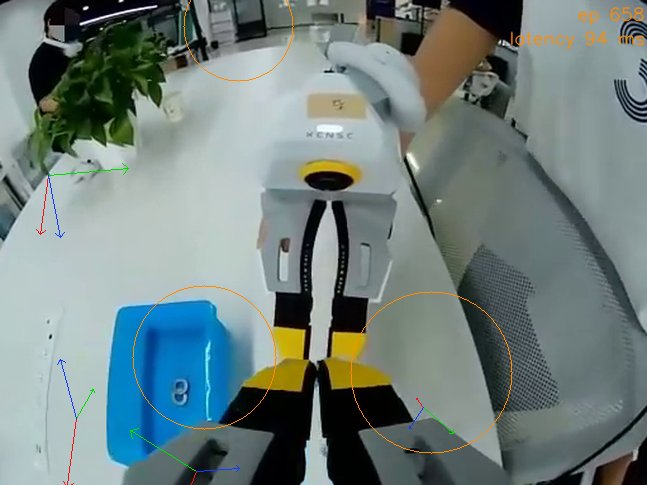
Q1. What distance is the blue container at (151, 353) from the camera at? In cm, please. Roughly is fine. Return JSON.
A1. {"answer_cm": 24}

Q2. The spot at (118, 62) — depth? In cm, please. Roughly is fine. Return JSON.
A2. {"answer_cm": 33}

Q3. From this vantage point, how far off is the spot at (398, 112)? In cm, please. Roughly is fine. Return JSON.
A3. {"answer_cm": 11}

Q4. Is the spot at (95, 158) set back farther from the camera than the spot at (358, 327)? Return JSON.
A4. {"answer": true}

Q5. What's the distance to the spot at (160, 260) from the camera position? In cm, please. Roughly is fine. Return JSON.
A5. {"answer_cm": 32}

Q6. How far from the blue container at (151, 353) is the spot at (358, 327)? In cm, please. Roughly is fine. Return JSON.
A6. {"answer_cm": 24}

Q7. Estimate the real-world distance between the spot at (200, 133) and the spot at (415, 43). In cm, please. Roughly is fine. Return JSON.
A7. {"answer_cm": 512}

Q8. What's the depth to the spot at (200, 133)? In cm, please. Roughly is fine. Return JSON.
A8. {"answer_cm": 56}

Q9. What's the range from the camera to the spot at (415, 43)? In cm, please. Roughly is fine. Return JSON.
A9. {"answer_cm": 375}

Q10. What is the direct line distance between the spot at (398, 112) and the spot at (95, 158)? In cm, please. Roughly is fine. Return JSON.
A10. {"answer_cm": 73}

